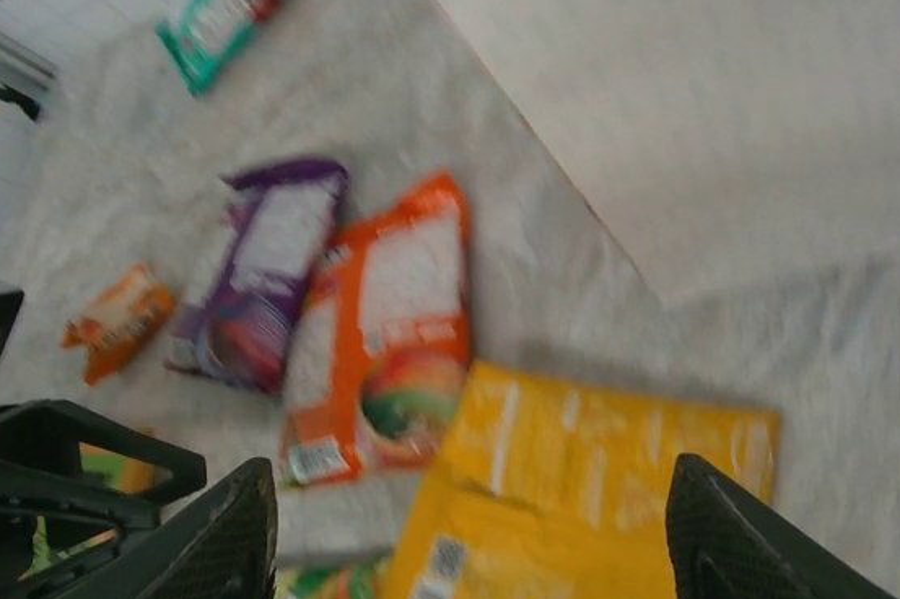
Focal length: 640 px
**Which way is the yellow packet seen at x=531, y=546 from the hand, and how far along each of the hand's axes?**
Right 25 millimetres, down 138 millimetres, forward 105 millimetres

